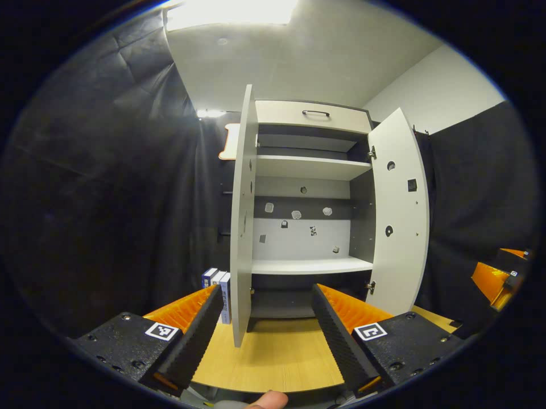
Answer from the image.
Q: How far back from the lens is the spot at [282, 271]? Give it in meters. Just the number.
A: 0.53
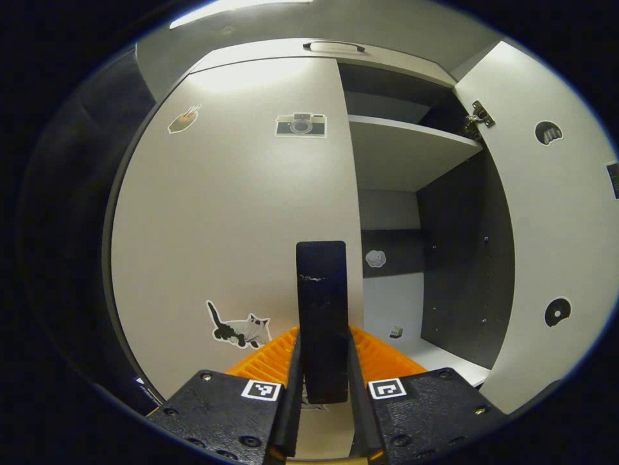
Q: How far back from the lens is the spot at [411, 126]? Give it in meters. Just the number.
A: 0.22
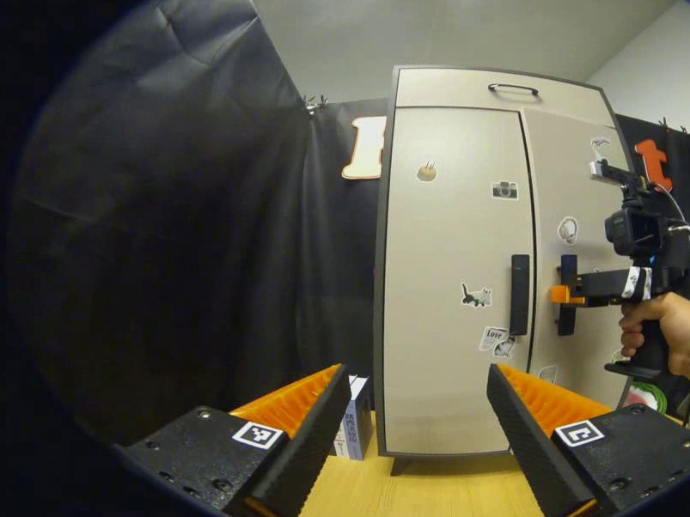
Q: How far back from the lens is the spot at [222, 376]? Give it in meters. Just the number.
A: 0.58
